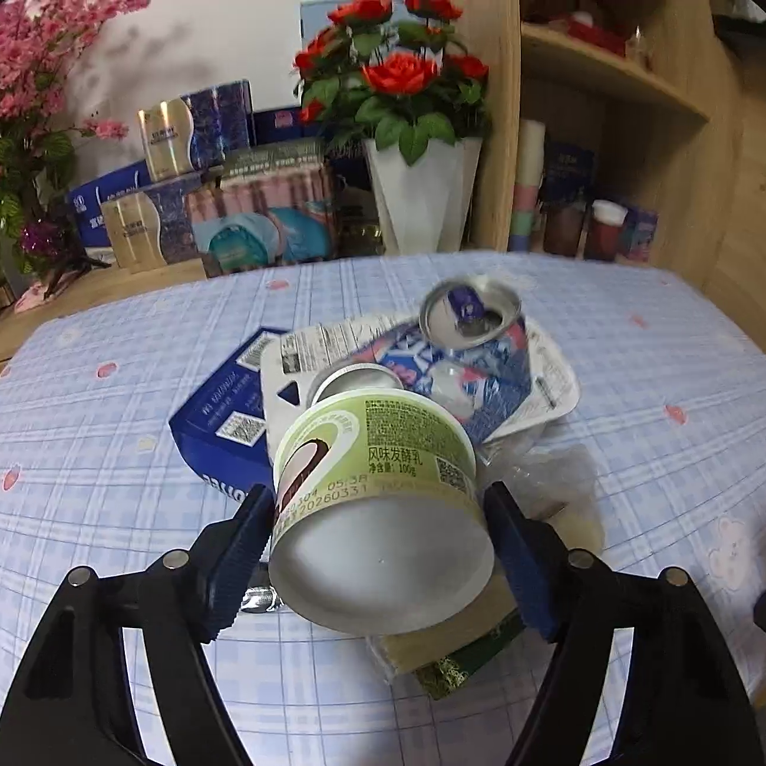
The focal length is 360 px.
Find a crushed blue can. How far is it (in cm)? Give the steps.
Pixel: (465, 352)
Endpoints: (419, 315), (530, 392)
Size in the image = sqrt((530 - 419)^2 + (392 - 315)^2) = 135 px
Real size: about 7.0 cm
Depth = focal length * real size / size in the image = 360 * 7.0 / 135 = 18.7 cm
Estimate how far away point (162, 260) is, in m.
0.587
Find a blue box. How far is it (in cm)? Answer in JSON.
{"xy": [220, 437], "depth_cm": 19.1}
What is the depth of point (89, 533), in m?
0.177
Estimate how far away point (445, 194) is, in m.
0.440
